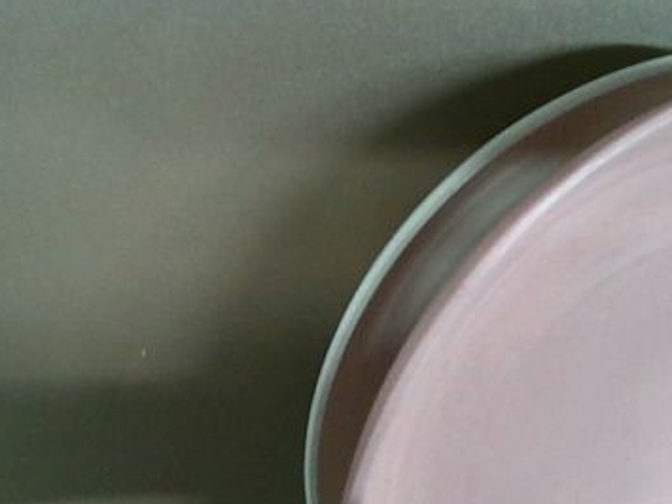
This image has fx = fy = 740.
Measured from the camera, the beige plate near (404, 262) is 172 millimeters away.
The straight-line distance between the beige plate near (404, 262) and the spot at (218, 476) is 79 millimeters.
Along the camera's viewing axis, the spot at (129, 432) is 186 millimeters out.
The spot at (218, 476) appears at a camera distance of 196 millimeters.
From the lens, the spot at (428, 144) is about 173 millimeters away.
The distance from the camera to the spot at (568, 275) is 164 millimeters.
The spot at (455, 249) is at a depth of 164 millimeters.
The spot at (512, 306) appears at a camera distance of 162 millimeters.
